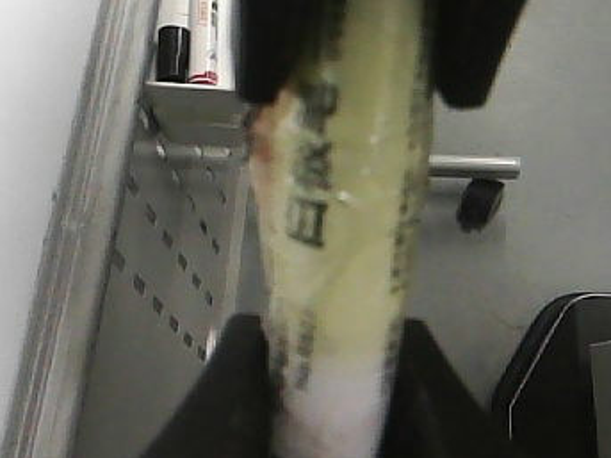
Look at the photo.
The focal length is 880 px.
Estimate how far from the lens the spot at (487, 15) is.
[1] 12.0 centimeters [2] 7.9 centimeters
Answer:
2
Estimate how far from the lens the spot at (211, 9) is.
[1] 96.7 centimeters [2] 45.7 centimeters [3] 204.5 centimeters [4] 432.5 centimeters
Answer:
2
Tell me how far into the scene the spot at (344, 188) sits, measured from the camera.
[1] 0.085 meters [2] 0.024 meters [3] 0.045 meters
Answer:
1
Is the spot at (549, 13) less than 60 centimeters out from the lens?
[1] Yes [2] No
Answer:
2
